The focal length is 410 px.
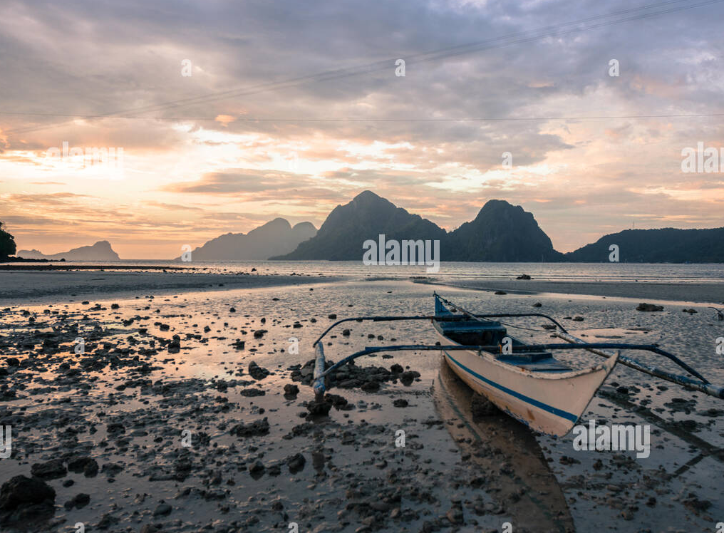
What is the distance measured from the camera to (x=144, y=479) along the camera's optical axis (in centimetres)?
681

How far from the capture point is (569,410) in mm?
6723

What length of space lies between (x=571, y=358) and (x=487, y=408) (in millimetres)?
7418

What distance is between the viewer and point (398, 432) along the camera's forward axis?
336 inches

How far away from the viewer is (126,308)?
104 ft

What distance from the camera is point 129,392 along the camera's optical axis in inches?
450

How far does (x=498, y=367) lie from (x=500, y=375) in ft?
0.65

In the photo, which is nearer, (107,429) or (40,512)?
(40,512)

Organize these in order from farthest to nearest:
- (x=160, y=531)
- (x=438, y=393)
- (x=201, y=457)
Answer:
1. (x=438, y=393)
2. (x=201, y=457)
3. (x=160, y=531)

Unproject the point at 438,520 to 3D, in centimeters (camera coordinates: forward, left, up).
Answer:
(543, -106, -349)

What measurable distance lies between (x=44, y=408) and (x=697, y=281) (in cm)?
8267

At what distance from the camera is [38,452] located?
784cm

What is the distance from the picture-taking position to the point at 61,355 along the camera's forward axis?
15760 mm

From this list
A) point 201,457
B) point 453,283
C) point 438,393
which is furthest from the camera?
point 453,283

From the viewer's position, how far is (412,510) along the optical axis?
18.7 ft

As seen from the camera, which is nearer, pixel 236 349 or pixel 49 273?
pixel 236 349

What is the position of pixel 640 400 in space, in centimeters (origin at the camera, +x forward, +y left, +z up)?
(1020, -742, -356)

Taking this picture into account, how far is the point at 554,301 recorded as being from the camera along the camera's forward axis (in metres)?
38.8

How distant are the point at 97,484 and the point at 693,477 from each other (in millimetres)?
9597

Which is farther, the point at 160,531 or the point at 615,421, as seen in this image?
the point at 615,421

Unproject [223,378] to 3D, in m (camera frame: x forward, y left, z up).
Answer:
(12.87, 4.12, -3.41)

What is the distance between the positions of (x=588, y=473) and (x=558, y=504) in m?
1.26

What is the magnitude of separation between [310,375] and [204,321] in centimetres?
1394
